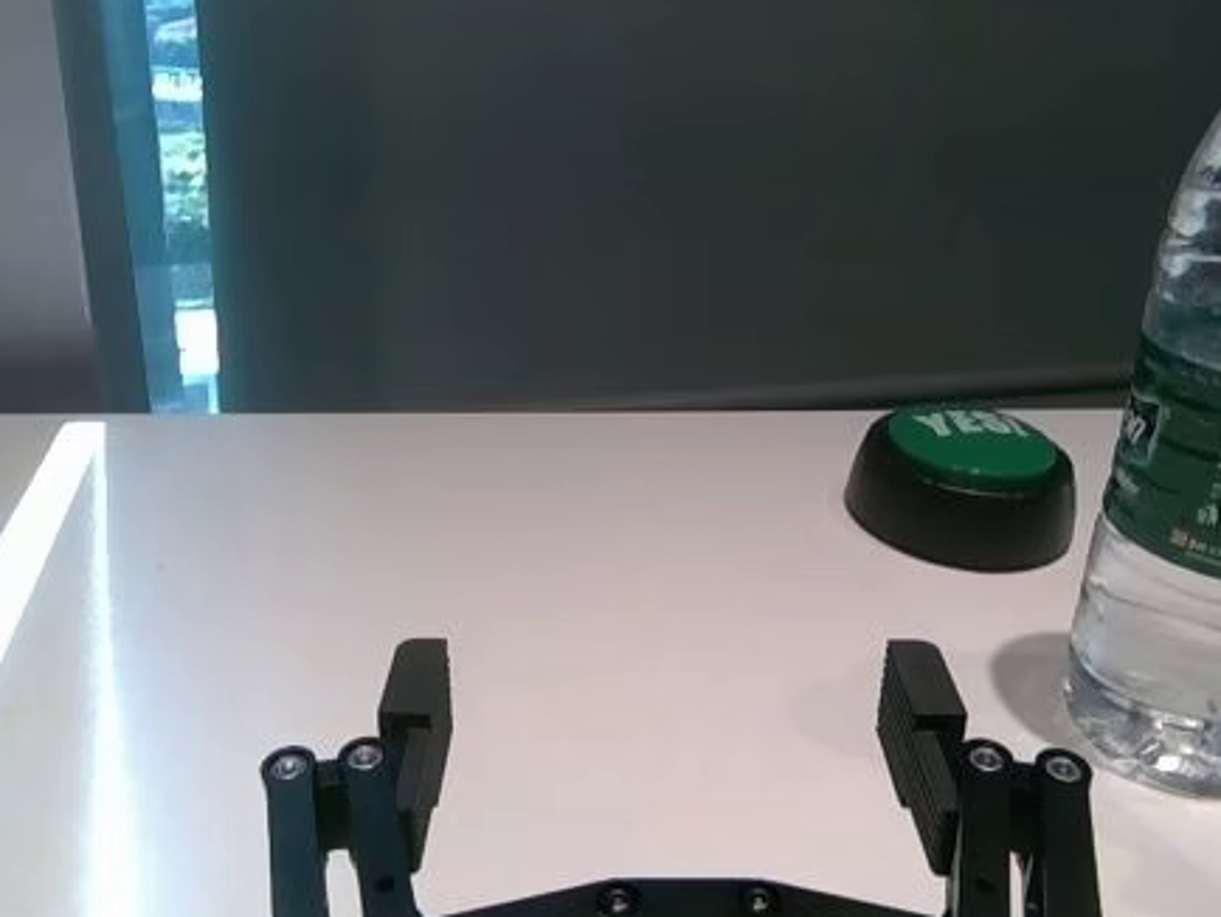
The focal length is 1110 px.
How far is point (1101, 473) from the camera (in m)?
0.482
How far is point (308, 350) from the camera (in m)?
0.966
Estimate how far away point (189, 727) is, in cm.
30.6
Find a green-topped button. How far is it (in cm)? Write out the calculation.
Pixel: (966, 488)
Opposite edges: (855, 464), (1073, 508)
Size in the image = sqrt((1073 - 855)**2 + (508 - 464)**2) = 222 px
True size ~ 8.1 cm
Distance from the camera = focal length * true size / size in the image = 1110 * 8.1 / 222 = 40.5 cm
